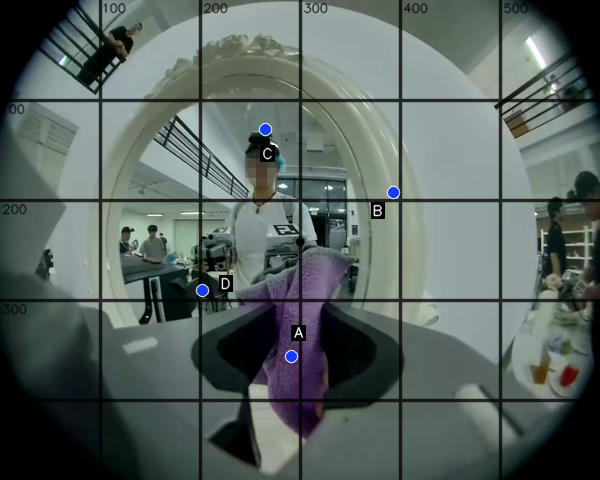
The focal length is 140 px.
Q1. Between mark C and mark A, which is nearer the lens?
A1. mark A

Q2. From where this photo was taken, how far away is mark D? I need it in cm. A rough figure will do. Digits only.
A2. 178

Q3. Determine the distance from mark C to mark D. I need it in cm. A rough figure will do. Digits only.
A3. 474

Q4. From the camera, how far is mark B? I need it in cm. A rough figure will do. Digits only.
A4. 12

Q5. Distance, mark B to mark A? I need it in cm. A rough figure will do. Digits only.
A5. 16

